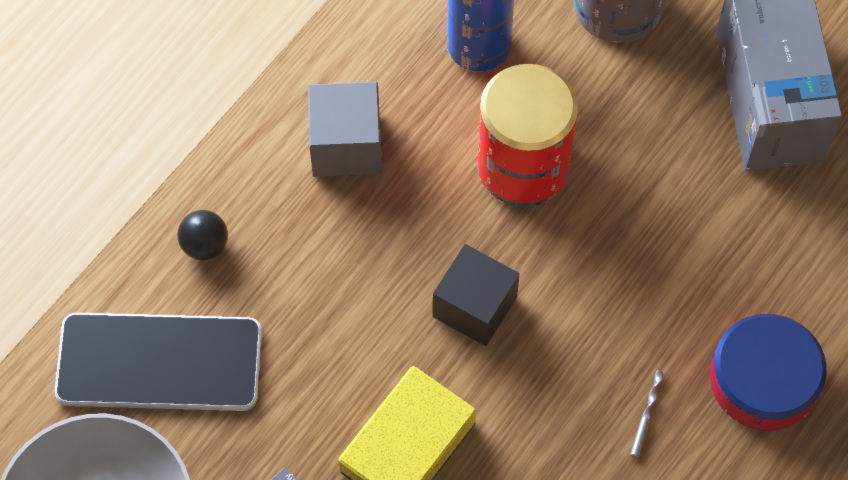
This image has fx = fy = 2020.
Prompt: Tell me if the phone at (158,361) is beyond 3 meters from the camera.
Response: nope

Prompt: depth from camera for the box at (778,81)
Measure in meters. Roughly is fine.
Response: Somewhere near 1.6 meters.

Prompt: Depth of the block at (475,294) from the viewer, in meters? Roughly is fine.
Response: Somewhere near 1.5 meters.

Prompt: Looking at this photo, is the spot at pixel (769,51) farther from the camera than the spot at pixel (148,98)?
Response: nope

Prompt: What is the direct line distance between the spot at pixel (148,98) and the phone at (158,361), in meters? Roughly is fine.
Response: Somewhere around 0.8 meters.

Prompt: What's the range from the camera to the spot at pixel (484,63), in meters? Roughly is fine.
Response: Somewhere near 1.7 meters.

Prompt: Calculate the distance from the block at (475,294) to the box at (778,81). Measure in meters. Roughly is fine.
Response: Estimated: 0.3 meters.

